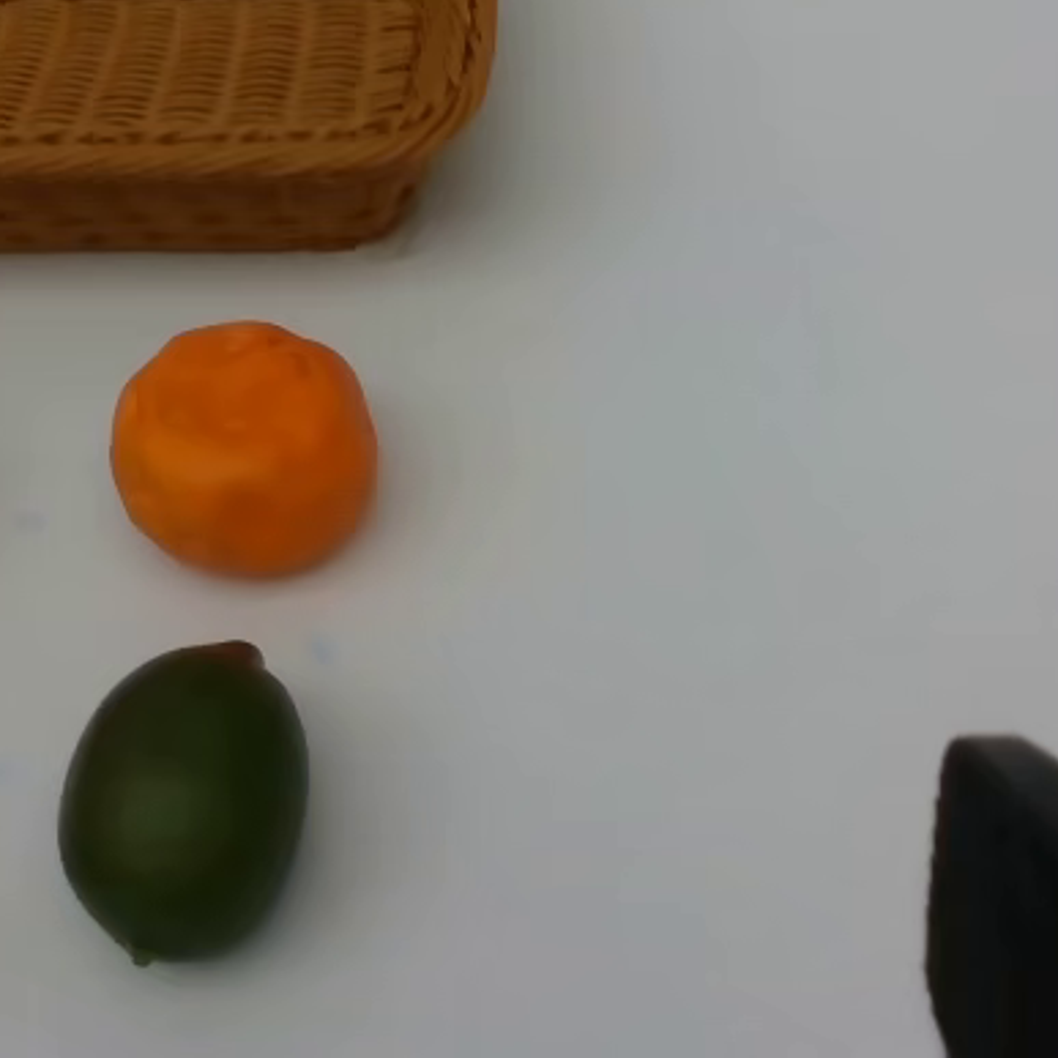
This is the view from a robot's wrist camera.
Query: How wide is the green oval lime, for grasping purposes (inches)? Reply in plain English.
Result: From the image, the width of the green oval lime is estimated at 2.2 inches.
Query: Is the green oval lime or the light tan wicker basket the nearer one? Reply in plain English.
Result: In the comparison between the green oval lime and the light tan wicker basket, the closer to the camera is the green oval lime.
